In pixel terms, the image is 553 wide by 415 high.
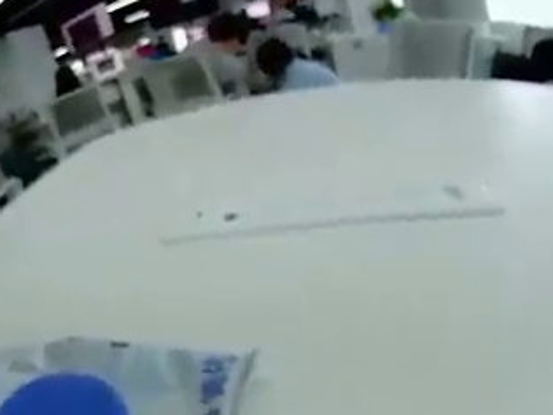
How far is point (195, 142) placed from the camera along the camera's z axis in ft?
1.932

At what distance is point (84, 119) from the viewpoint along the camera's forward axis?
7.824 feet

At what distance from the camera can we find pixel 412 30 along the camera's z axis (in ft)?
4.506

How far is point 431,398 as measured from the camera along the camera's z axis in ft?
0.474

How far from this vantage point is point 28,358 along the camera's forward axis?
18.6cm

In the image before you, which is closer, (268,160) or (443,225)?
(443,225)

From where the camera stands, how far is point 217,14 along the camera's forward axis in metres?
2.822

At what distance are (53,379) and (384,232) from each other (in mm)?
244

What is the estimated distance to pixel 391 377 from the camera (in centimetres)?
15.9

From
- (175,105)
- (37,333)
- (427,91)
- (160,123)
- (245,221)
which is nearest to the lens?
(37,333)

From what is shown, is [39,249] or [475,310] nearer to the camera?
[475,310]

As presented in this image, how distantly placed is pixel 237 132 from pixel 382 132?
0.232m

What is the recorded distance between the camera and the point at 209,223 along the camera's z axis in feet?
1.077

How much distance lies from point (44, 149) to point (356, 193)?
3.295 m

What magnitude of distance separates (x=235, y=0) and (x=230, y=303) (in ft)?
17.924

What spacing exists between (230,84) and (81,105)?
3.620 ft

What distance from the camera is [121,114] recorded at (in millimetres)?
2935

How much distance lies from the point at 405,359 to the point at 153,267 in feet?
0.667

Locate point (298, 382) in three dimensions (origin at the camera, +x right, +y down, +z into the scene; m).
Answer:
(0.013, 0.084, 0.166)

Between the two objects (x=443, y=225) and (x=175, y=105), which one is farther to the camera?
(x=175, y=105)

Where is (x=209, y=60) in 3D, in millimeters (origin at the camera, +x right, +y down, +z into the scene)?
(-353, -875, 2037)

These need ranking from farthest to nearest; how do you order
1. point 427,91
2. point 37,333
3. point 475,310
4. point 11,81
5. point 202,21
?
point 11,81, point 202,21, point 427,91, point 37,333, point 475,310

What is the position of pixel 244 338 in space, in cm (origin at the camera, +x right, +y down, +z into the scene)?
(-1.7, 7.3, 19.9)
